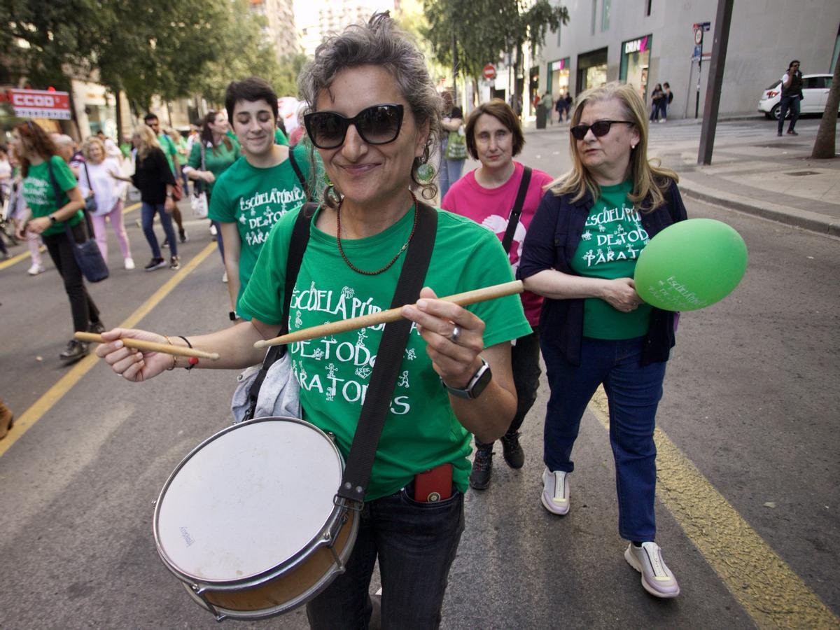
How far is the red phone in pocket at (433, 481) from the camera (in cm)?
146.6
